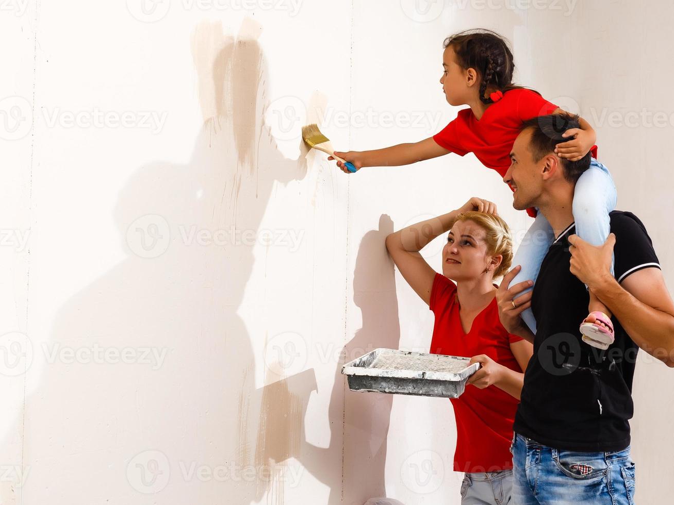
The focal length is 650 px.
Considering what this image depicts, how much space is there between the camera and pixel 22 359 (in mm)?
1470

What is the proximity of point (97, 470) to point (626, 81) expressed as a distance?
247cm

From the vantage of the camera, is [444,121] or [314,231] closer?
[314,231]

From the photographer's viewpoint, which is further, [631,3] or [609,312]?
[631,3]

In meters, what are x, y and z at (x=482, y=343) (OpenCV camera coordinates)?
(0.42, 0.26, 1.89)

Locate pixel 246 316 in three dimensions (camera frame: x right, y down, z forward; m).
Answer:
(-0.26, 0.18, 1.85)

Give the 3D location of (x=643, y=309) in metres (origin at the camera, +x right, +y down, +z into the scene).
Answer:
(0.57, 0.11, 1.24)

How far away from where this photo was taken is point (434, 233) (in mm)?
2165

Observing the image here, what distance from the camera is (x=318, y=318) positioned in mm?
2044

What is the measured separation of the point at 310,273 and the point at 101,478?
2.70 ft

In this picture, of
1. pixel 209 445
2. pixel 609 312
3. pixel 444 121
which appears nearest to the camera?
pixel 609 312

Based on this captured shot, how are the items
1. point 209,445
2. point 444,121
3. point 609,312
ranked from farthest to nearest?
point 444,121, point 209,445, point 609,312

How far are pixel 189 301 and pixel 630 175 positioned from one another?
6.41 ft

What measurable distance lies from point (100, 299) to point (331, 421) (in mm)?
858

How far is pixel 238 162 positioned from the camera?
6.01 feet

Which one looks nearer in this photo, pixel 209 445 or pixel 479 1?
pixel 209 445

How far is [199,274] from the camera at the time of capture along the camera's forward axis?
68.9 inches

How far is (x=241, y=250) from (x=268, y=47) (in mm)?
603

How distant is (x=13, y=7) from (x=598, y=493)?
162cm

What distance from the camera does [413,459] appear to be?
231 cm

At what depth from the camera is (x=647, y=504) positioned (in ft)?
8.61

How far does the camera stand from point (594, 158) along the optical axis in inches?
66.9

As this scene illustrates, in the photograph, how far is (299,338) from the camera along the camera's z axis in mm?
1989
